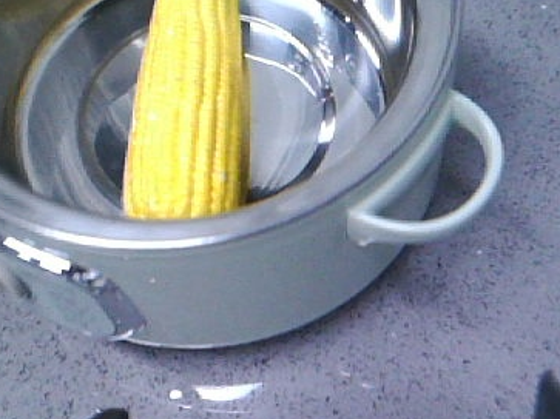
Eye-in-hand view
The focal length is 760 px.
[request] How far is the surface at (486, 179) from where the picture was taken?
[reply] 288 millimetres
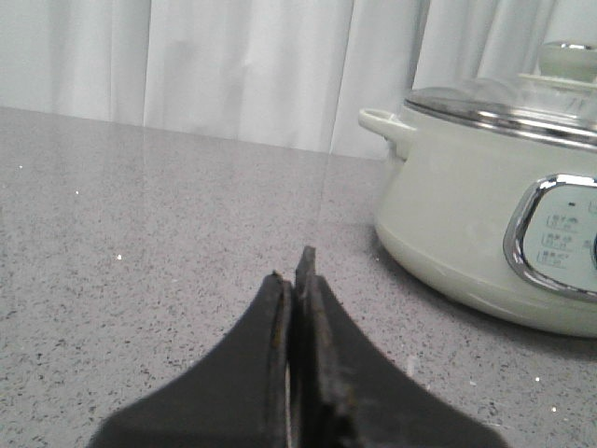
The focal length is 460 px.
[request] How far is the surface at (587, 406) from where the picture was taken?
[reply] 254 millimetres
